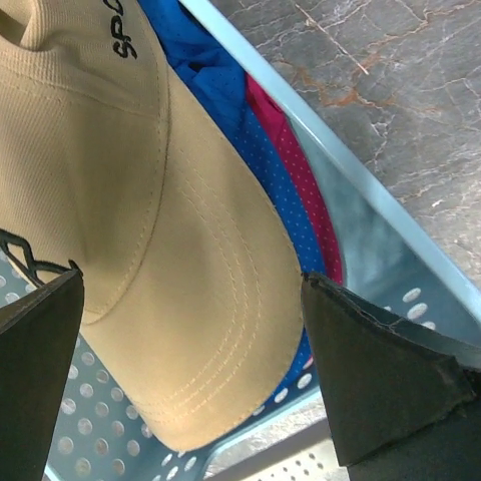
If the tan cap at 83,152 and the tan brim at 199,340 traded places, would the tan cap at 83,152 then be on the right or left of the tan brim in the photo?
Right.

Would the left-right distance between the tan cap at 83,152 and the tan brim start shrinking if the tan cap at 83,152 rolled toward the right of the picture?
Yes.

